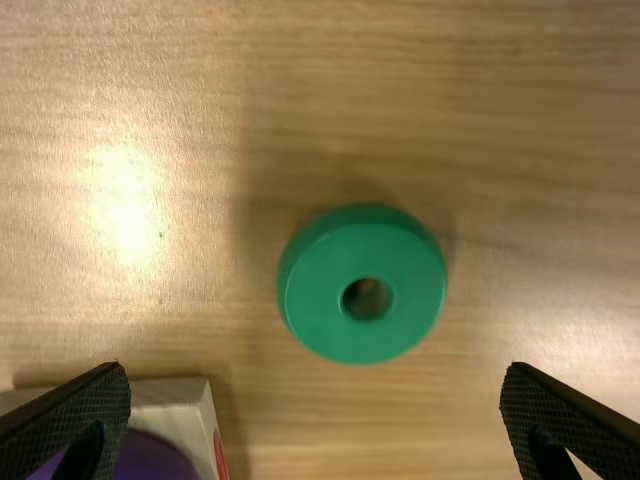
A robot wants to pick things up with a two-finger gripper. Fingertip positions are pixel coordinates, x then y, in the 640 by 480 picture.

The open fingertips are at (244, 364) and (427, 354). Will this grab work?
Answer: No

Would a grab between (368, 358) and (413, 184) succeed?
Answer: Yes

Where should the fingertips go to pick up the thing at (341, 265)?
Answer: [[253, 308], [465, 241]]

